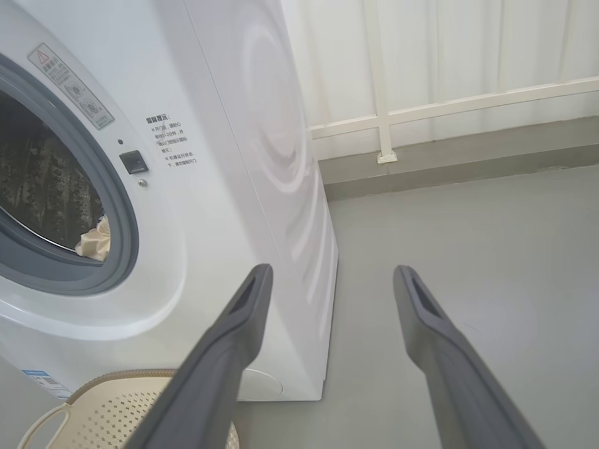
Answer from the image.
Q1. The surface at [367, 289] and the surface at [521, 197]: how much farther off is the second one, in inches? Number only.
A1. 6.1

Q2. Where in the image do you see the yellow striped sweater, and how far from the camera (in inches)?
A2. yellow striped sweater not visible

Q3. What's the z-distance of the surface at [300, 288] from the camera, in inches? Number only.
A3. 18.8

